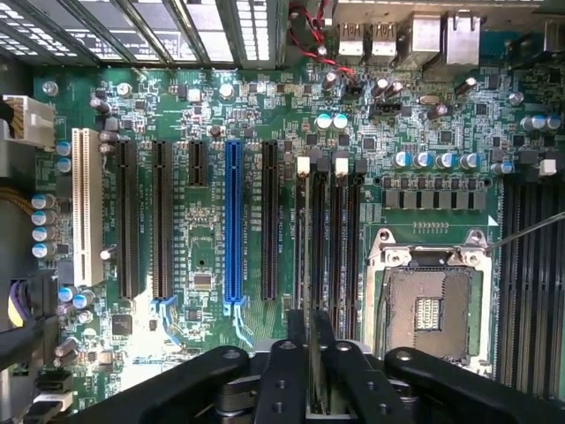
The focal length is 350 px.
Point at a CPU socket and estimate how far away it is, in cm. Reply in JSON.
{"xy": [427, 306], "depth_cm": 20.6}
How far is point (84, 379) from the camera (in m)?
0.205
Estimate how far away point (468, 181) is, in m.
0.204
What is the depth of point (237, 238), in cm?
19.6
